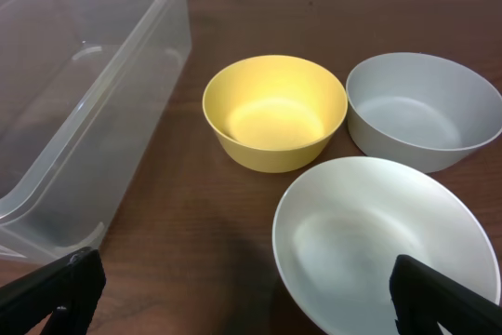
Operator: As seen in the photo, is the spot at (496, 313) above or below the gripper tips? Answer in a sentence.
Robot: In the photo, the spot at (496, 313) is below the gripper tips.
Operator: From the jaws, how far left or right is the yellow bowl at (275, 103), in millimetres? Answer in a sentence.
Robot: The side-to-side move that centers the gripper on the yellow bowl at (275, 103) is 32 mm right.
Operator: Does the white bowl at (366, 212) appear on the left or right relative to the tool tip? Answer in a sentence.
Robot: Horizontally, the white bowl at (366, 212) is offset from the gripper to the right.
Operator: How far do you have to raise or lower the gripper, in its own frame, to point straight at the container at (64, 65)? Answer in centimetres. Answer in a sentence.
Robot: The up/down offset of the container at (64, 65) from the tool axis, in gripper coordinates, is 3.0 cm up.
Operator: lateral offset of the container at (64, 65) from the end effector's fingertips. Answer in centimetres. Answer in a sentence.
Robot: The left/right displacement of the container at (64, 65) relative to the tool tip is 22.5 cm left.
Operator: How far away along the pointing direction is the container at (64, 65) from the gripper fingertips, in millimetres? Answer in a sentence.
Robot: Depth-wise, along the approach, the container at (64, 65) lies in front of the fingers by 319 mm.
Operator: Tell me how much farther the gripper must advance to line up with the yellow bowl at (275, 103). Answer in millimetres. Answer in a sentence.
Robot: The yellow bowl at (275, 103) lies ahead of the gripper tips, along the gripper axis, by 233 mm.
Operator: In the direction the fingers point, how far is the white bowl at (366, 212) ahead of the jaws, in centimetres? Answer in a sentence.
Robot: The forward distance from the fingertips along the gripper's axis to the white bowl at (366, 212) is 11.8 cm.
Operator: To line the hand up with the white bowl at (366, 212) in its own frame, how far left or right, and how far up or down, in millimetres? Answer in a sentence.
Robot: The in-plane displacement from the gripper axis to the white bowl at (366, 212) amounts to 91 mm right and 53 mm down.
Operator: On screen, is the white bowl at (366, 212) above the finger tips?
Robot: Yes.
